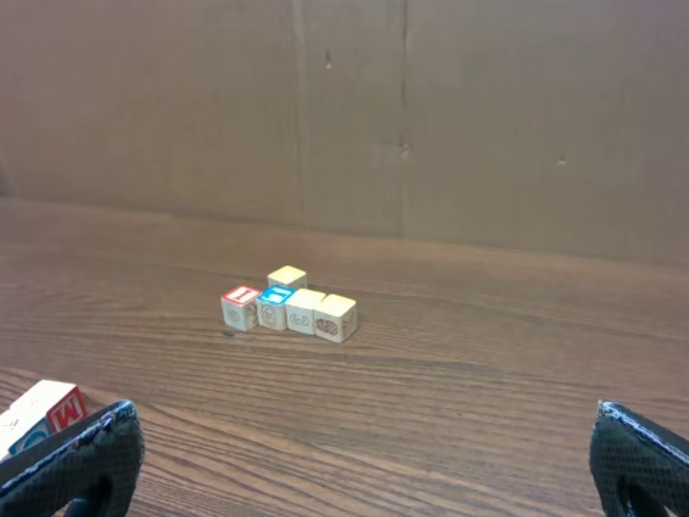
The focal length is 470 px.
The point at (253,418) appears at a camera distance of 352 mm.
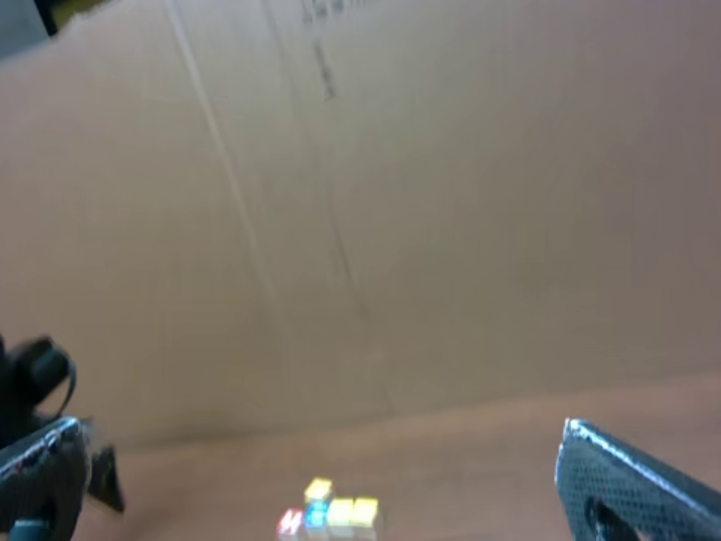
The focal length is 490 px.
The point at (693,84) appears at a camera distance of 603 mm.
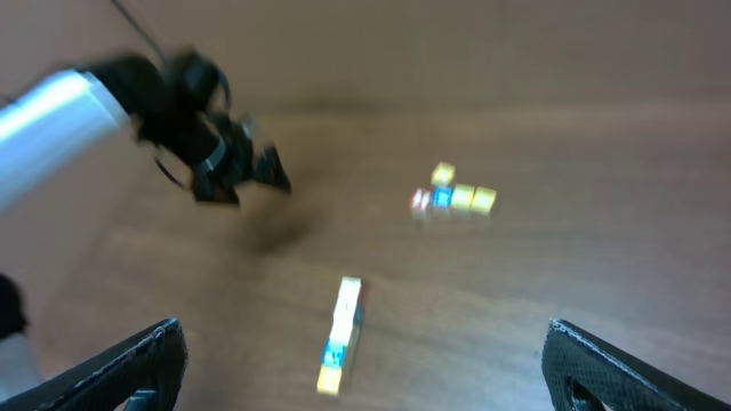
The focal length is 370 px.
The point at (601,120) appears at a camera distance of 590 mm.
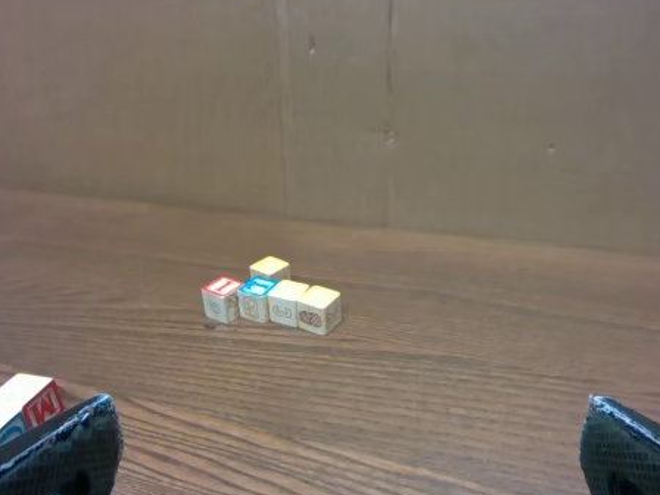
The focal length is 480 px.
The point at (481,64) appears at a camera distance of 526 mm.
